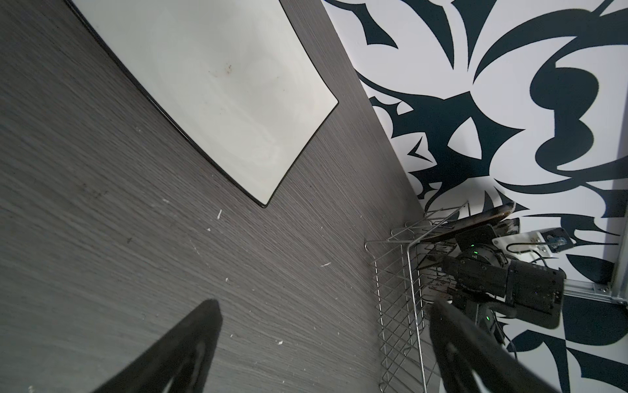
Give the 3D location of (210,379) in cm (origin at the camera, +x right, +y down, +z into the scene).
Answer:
(-11.4, 18.2, 22.3)

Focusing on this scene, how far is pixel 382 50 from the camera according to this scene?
1.451ft

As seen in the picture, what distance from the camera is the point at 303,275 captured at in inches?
12.58

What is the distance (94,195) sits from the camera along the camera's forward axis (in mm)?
172

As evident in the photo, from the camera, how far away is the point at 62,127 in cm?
16.3

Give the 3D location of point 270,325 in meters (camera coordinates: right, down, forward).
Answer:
(-0.065, 0.162, 0.277)

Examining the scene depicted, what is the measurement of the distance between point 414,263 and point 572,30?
0.507 m

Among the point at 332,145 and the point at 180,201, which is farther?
the point at 332,145

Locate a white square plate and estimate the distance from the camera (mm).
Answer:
(210, 88), 233 mm

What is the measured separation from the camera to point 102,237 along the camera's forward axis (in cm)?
17.4

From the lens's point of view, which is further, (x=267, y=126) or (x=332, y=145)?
(x=332, y=145)

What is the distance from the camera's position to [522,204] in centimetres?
57.7

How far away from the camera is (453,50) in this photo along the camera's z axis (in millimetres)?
398

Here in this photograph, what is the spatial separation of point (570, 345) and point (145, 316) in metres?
1.033

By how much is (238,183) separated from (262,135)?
68mm

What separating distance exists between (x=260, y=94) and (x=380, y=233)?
36.2cm

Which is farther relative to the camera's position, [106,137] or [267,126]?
[267,126]

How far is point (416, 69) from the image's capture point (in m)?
0.444
